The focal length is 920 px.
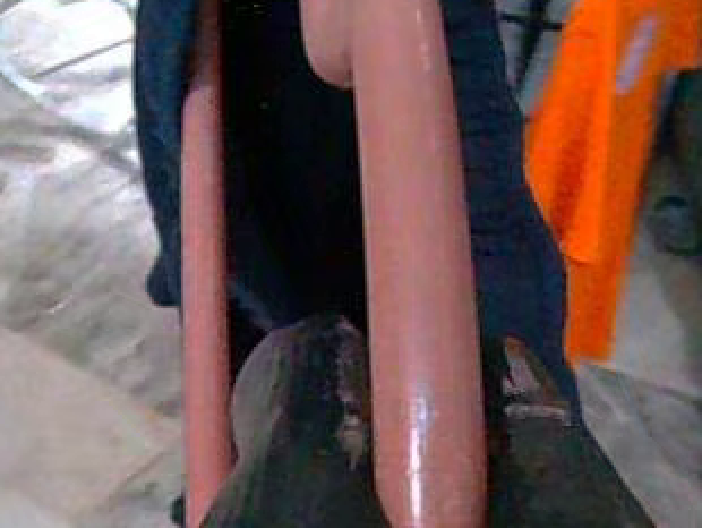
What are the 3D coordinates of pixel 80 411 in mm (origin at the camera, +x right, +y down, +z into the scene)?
(-333, 181, 1108)

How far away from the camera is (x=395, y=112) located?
78mm

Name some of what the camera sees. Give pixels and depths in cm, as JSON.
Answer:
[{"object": "pink bar", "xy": [415, 275], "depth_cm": 7.1}]

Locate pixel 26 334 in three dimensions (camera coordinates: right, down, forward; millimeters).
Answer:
(-434, 95, 1212)

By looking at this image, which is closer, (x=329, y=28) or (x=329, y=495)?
(x=329, y=495)

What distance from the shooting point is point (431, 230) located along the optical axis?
0.240 ft

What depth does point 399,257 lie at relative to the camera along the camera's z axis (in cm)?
7.2

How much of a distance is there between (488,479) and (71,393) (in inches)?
44.69

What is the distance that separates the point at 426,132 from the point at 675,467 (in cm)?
120.7

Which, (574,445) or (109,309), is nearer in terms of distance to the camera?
(574,445)

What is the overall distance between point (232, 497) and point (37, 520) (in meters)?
0.99

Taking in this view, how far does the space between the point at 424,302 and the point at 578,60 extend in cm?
73.9

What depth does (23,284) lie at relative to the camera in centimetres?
130.5

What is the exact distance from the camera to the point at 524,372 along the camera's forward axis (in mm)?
80

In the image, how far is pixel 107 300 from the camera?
1.30 metres

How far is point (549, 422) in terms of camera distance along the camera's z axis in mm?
73

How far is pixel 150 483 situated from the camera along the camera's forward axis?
1.02 meters
